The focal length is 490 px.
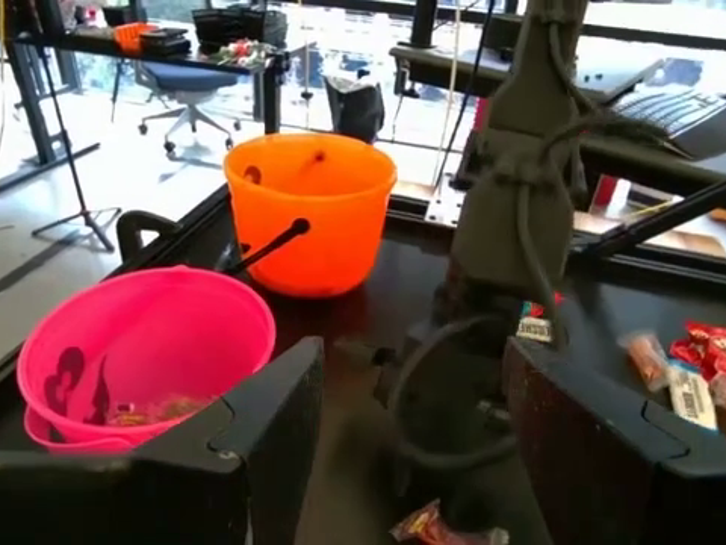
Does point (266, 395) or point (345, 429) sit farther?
point (345, 429)

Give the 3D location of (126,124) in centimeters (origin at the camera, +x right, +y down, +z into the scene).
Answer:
(-162.1, -100.9, 331.0)

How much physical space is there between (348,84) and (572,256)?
275.1 centimetres

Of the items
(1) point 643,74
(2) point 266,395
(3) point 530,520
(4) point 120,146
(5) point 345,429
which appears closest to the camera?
(2) point 266,395

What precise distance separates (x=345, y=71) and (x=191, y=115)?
1062 mm

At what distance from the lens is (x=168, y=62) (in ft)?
6.142

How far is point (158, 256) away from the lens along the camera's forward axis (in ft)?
1.797

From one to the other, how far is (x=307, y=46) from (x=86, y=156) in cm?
157.2

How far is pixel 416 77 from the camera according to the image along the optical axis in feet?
3.461

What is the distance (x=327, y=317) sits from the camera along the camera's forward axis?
0.508m

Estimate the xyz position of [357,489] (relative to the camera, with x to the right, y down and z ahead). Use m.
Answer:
(-0.004, 0.156, 0.349)

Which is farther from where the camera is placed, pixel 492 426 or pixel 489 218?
pixel 492 426

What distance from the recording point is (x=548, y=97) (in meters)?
0.285

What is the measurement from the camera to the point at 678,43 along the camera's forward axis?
2858 mm

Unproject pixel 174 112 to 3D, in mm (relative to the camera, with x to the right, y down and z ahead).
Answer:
(-1275, -1079, 3284)

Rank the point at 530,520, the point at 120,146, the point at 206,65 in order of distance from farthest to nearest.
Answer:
the point at 120,146
the point at 206,65
the point at 530,520

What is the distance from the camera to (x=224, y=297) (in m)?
0.355

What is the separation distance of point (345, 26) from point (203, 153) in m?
1.191

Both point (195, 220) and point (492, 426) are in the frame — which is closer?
point (492, 426)

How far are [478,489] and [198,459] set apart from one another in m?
0.347

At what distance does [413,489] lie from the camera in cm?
35.2

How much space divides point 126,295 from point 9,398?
146 mm

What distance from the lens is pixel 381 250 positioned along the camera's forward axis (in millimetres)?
624
